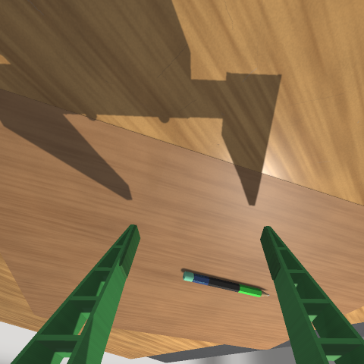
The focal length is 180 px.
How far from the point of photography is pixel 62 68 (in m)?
0.094

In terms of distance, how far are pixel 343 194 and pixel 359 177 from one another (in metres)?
0.015

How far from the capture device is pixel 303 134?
0.312 ft

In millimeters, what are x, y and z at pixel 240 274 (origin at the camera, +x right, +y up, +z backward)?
(62, -96, -185)

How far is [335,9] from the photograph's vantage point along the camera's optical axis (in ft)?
0.217

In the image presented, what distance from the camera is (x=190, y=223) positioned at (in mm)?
148

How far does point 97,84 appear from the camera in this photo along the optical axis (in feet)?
0.315

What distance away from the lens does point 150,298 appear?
0.239 m

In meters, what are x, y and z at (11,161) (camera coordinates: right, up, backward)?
(-0.109, 0.013, -0.132)

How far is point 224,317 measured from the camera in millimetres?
257

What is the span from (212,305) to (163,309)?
7.0 cm

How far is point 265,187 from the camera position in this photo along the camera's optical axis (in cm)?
11.9

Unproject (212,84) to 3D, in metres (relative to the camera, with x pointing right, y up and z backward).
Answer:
(0.016, 0.047, -0.088)

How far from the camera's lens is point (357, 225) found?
128 mm

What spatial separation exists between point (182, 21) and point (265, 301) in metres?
0.276
